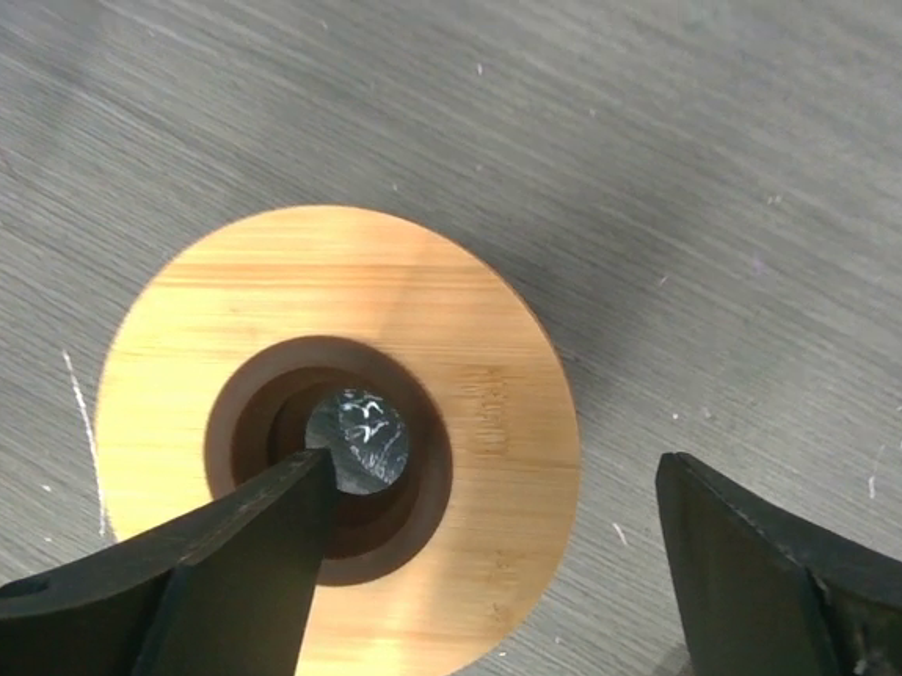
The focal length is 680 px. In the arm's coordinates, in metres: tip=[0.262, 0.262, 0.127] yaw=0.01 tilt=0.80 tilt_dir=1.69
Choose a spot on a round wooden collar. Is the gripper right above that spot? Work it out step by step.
Round wooden collar: pixel (320, 301)
Spot straight below the gripper: (495, 461)
Offset right in the picture: about -0.040 m
Offset up in the picture: about 0.036 m
Picture right, in the arm's axes = (cos(yaw), sin(yaw)) = (cos(0.01), sin(0.01)) = (1.000, 0.010)
Picture up, in the arm's axes = (-sin(yaw), cos(yaw)) = (-0.010, 1.000)
Move = offset right * picture right + offset up * picture up = -0.040 * (1.000, 0.010) + 0.036 * (-0.010, 1.000) = (-0.040, 0.036) m
Target = tip + move = (0.262, 0.262) + (-0.040, 0.036) = (0.222, 0.298) m
Length of the move = sqrt((-0.040)^2 + 0.036^2) = 0.054 m
Lined up (within 0.02 m)? 0.054 >= 0.02, so no
